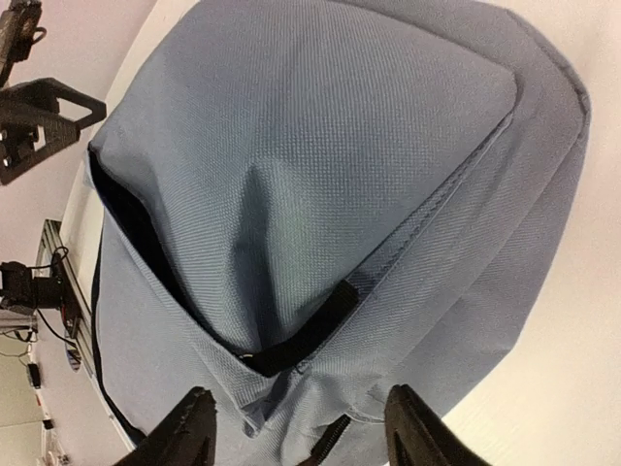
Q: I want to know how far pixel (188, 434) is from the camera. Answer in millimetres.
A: About 64 millimetres from the camera.
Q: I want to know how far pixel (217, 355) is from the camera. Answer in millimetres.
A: About 120 millimetres from the camera.
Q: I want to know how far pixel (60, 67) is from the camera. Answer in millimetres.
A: About 470 millimetres from the camera.
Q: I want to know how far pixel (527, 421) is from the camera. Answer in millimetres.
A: About 168 millimetres from the camera.
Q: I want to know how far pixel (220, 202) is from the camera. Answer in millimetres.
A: About 122 millimetres from the camera.
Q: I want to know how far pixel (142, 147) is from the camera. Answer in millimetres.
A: About 155 millimetres from the camera.
